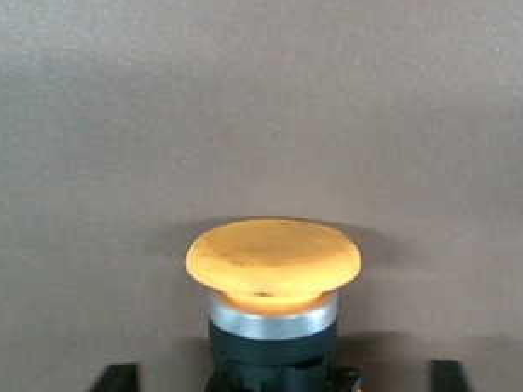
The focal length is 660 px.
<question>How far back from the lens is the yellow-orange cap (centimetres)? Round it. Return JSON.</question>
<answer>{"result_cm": 14}</answer>
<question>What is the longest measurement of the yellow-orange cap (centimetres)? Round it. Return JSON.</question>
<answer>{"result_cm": 4}</answer>
